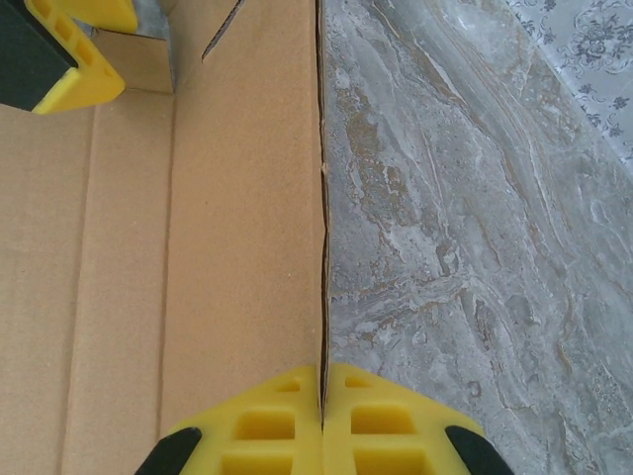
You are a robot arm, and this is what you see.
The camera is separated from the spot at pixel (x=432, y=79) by 13.0in.
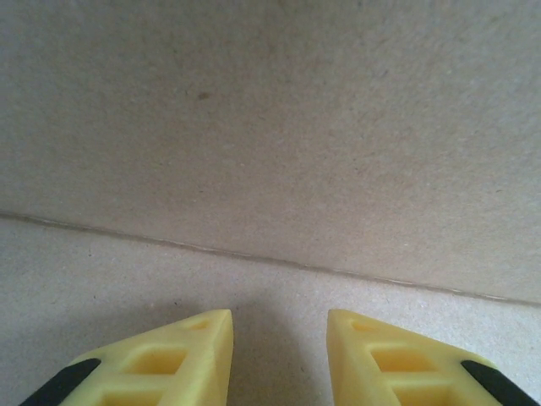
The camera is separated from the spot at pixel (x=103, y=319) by 3.6in.
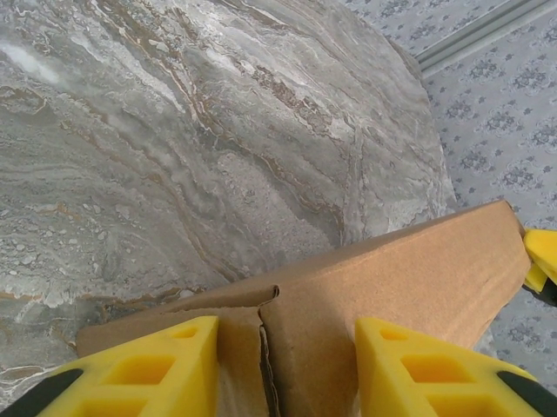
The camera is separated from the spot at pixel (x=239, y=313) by 3.4in.
